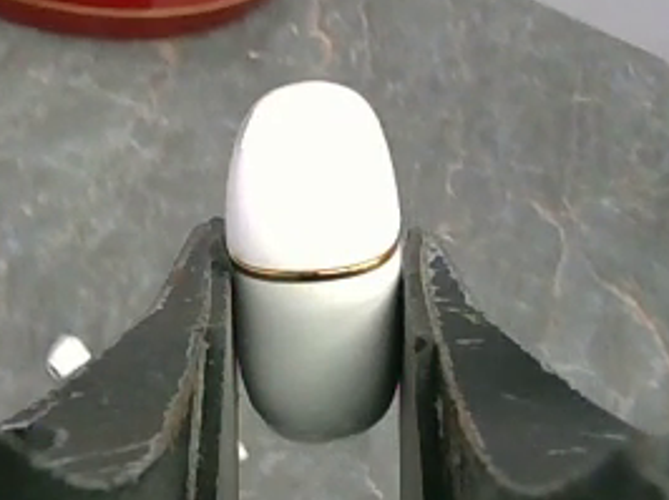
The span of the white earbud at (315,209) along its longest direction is 4.8 centimeters.
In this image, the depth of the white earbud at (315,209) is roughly 12.1 centimeters.
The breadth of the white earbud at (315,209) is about 2.1 centimeters.
